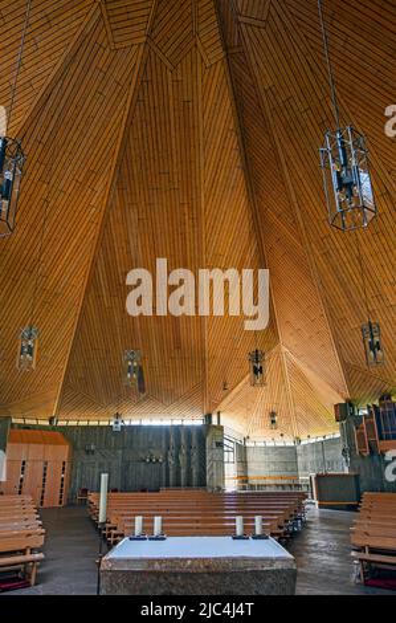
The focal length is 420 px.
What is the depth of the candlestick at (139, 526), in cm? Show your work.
Edge pixels: (138, 515), (138, 537)
Real span ≈ 18.8 cm
Span in pixels = 537 − 515 = 22 px
Depth = focal length × real span / span in pixels = 420 × 18.8 / 22 = 358.9 cm
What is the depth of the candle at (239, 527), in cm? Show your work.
Edge pixels: (239, 515), (239, 537)
Real span ≈ 18.9 cm
Span in pixels = 537 − 515 = 22 px
Depth = focal length × real span / span in pixels = 420 × 18.9 / 22 = 360.8 cm
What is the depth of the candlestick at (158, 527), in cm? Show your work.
Edge pixels: (158, 516), (157, 537)
Real span ≈ 18.6 cm
Span in pixels = √((158 − 157)² + (537 − 516)²) = 21 px
Depth = focal length × real span / span in pixels = 420 × 18.6 / 21 = 372.0 cm
